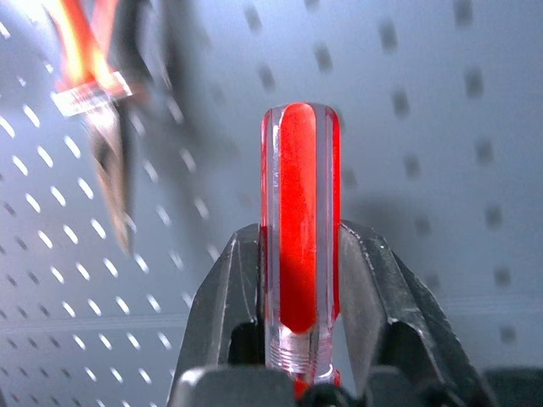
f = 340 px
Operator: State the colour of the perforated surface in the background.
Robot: The perforated surface is grey.
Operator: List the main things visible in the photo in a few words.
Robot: Red-and-clear handle, gripper fingers, blurry orange-handled tool, perforated panel
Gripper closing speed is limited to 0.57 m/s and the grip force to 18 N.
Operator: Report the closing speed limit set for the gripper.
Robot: 0.57 m/s
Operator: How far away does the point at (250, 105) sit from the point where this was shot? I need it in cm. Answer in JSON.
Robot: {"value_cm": 14.3}
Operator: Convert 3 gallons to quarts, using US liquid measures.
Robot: Three US gallons equal 12 quarts.
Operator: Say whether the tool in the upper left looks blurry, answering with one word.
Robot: Yes
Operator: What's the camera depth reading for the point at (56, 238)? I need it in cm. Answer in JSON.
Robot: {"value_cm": 19.4}
